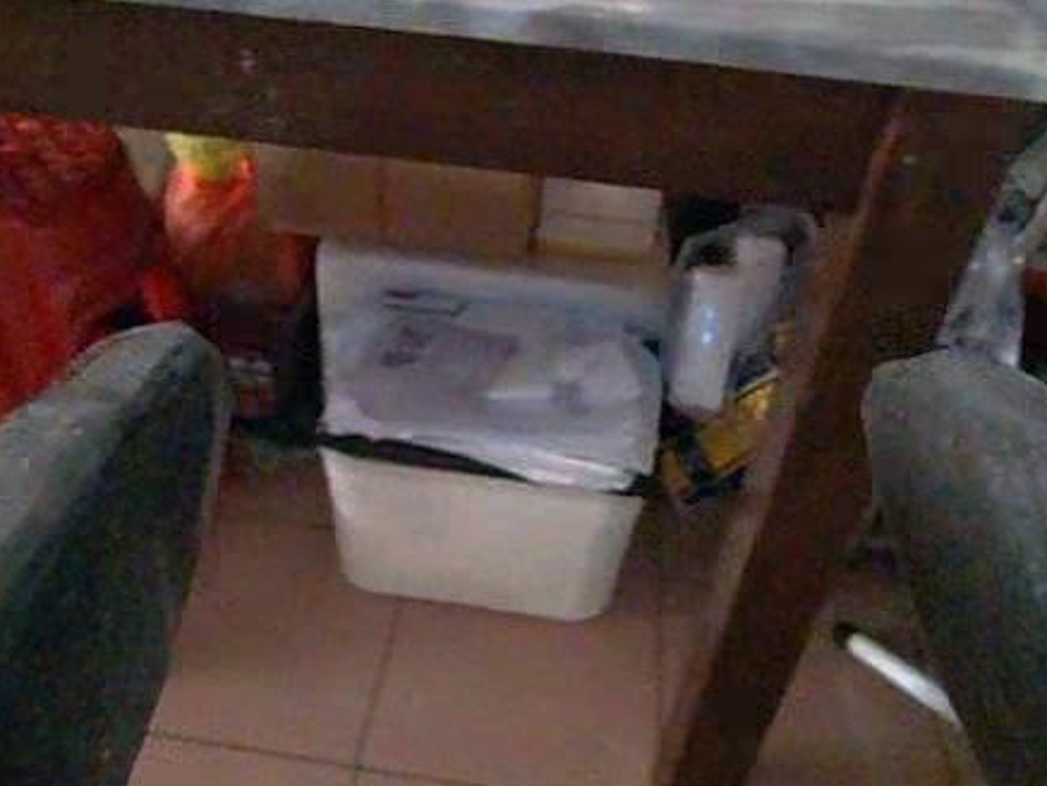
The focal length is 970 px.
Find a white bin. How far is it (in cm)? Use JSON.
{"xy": [444, 535], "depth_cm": 95.4}
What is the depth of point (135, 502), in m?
0.076
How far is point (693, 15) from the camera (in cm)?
42.6
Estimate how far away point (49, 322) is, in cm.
76.1
